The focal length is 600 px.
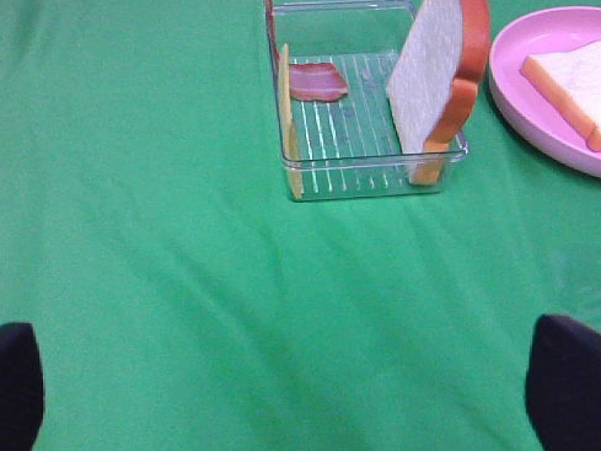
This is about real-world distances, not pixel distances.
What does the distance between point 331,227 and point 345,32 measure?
21.3 cm

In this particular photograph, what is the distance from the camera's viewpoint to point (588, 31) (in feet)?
1.890

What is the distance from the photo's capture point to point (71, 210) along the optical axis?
44.6cm

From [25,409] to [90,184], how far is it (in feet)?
1.216

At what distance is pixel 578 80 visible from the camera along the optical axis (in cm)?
50.8

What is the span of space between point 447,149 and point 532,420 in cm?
33.1

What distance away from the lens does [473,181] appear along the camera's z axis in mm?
478

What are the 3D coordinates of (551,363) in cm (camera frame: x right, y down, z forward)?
(4.6, 2.5, 11.5)

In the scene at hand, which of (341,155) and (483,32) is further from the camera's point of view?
(341,155)

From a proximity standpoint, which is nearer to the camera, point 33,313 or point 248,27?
point 33,313

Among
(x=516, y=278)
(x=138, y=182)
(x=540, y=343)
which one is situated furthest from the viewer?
(x=138, y=182)

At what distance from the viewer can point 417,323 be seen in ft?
1.320

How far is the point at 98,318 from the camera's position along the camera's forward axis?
1.296 ft

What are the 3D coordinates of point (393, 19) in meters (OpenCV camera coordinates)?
(0.085, -0.187, 0.547)

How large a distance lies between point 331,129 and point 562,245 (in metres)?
0.197

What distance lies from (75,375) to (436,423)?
218mm

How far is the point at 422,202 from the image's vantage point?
18.25 inches

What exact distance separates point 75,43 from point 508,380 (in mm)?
466

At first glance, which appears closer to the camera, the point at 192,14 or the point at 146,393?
the point at 146,393

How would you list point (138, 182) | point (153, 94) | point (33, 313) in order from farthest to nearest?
point (153, 94), point (138, 182), point (33, 313)

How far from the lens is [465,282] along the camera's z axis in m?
0.423

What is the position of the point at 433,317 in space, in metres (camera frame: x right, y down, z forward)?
(0.087, 0.060, 0.405)

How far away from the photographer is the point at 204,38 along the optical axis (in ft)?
1.883
